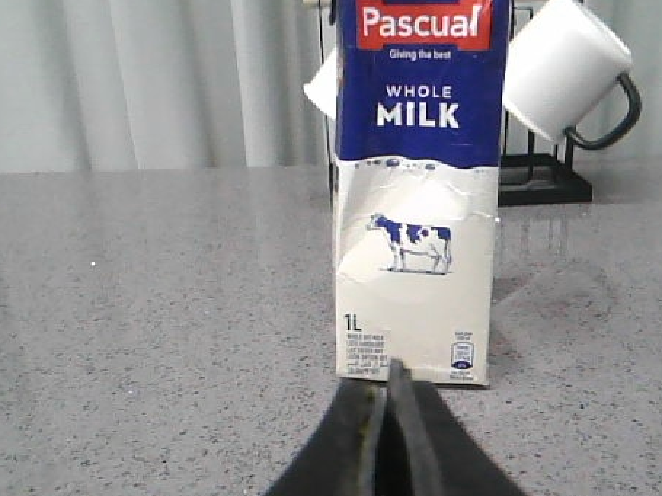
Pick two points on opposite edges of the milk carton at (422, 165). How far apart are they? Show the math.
Physical span ≈ 6.7 cm
Endpoints: (338, 165), (496, 165)
Apparent span = 496 - 338 = 158 px
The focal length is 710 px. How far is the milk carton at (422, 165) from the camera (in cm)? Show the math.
Distance from the camera = focal length * physical span / apparent span = 710 * 6.7 / 158 = 30.1 cm
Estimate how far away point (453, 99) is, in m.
0.293
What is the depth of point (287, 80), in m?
0.762
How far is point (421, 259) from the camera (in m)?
0.319
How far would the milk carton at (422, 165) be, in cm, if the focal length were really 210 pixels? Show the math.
Distance from the camera = focal length * physical span / apparent span = 210 * 6.7 / 158 = 8.9 cm
